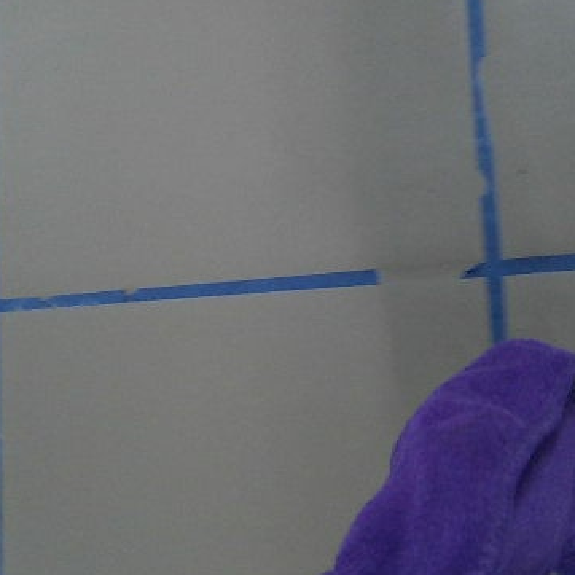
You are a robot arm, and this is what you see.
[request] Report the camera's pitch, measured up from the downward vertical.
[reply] Approx. 23 deg.
